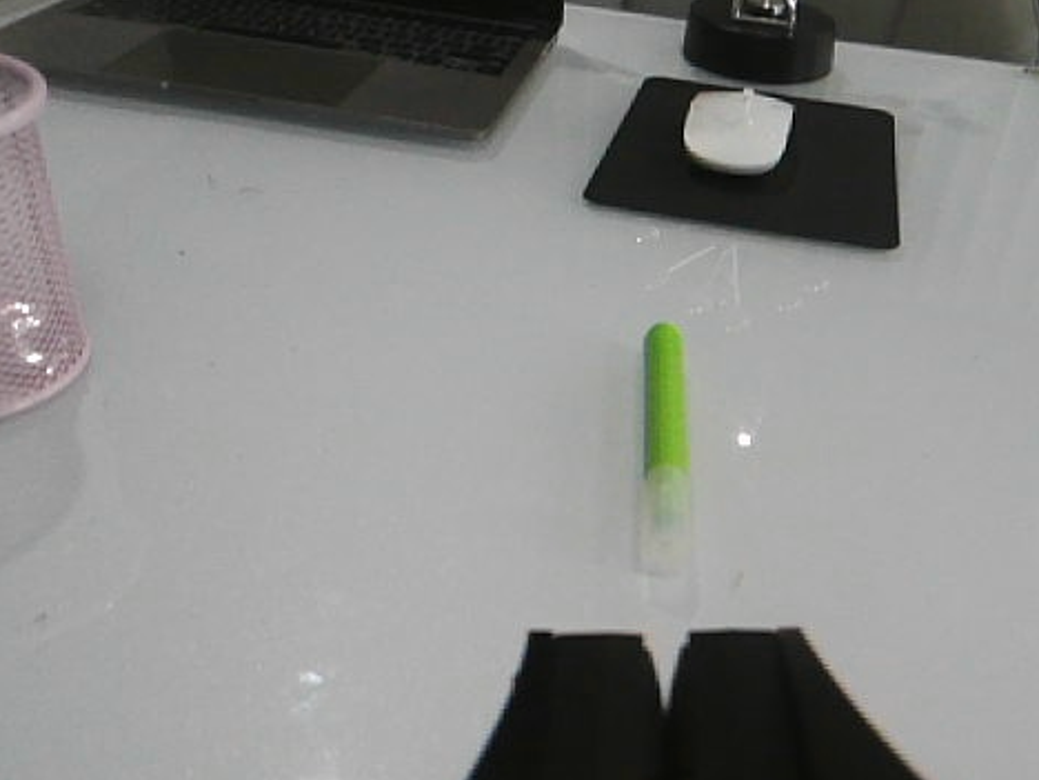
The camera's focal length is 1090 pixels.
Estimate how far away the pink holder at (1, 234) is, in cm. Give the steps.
Actual size ≈ 11.8 cm
Opposite edges: (16, 61), (16, 412)
Size in pixels = 412 − 61 = 351 px
Depth = focal length × actual size ÷ size in pixels = 1090 × 11.8 ÷ 351 = 36.6 cm
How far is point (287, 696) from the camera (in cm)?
29.4
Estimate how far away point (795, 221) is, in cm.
56.9
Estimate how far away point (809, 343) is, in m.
0.473
